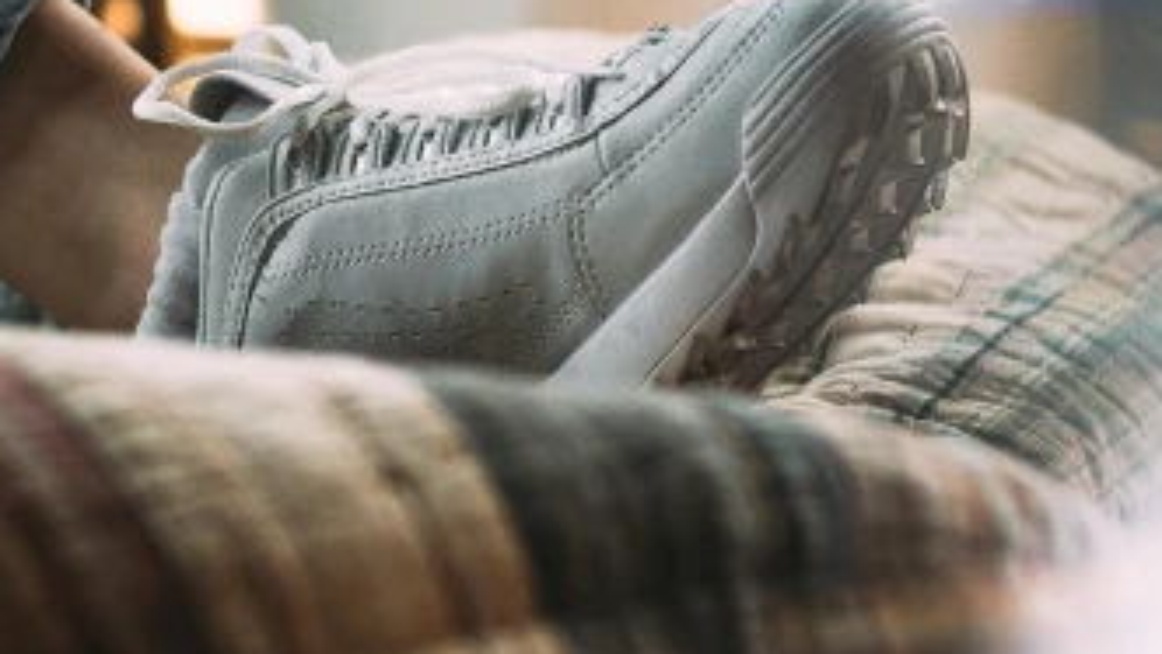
Quick check: width of the white sneaker seen at 565,190? Tell me briefly. 8 centimeters or so.
I'd like the distance from the camera to the white sneaker seen at 565,190. Tell me briefly. Roughly 105 centimeters from the viewpoint.
